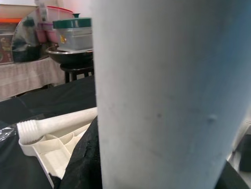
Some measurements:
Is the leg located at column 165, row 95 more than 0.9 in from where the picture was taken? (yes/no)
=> yes
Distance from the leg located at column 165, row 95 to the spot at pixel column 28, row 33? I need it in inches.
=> It comes to 47.8 in.
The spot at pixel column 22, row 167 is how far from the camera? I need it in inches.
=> The depth is 13.5 in.
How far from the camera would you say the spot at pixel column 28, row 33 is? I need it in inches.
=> That's 39.6 in.
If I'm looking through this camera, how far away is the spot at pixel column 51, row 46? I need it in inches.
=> I'd say 44.5 in.
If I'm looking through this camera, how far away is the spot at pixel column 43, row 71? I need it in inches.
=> Estimated at 43.1 in.
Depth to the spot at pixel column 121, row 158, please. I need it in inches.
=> Its depth is about 2.5 in.
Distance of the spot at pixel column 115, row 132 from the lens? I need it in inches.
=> Depth: 2.4 in.
